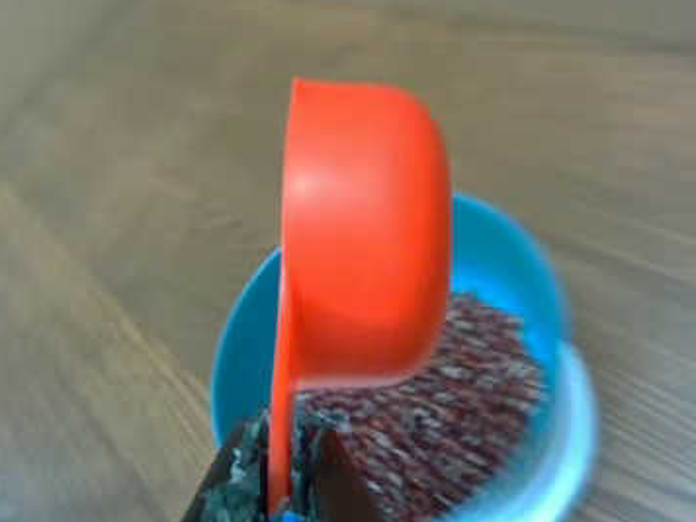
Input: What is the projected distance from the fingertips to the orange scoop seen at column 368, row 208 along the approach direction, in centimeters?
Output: It's 2 centimeters.
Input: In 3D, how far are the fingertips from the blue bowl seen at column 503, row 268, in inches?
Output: That's about 9 inches.
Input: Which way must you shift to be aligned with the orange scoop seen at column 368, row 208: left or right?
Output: Confirmed: right.
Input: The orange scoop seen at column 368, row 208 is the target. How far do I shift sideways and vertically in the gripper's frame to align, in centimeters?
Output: Go 1 centimeter right and 3 centimeters up.
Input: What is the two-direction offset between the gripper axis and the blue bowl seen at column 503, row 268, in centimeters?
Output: Go 10 centimeters right and 8 centimeters down.
